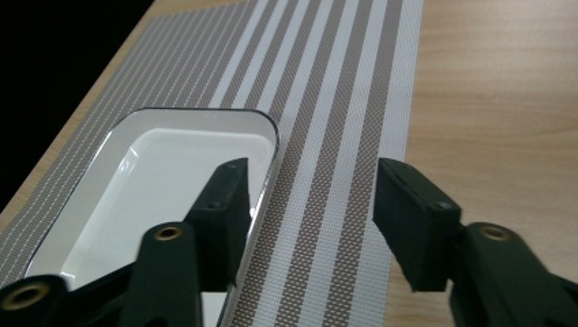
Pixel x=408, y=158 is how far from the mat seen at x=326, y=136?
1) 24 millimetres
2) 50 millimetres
2) 50 millimetres
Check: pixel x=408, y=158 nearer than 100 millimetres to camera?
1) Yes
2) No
2) No
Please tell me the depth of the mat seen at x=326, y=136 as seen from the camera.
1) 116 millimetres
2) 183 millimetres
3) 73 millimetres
2) 183 millimetres
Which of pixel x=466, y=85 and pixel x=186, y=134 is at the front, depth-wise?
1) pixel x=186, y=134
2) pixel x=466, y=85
2) pixel x=466, y=85
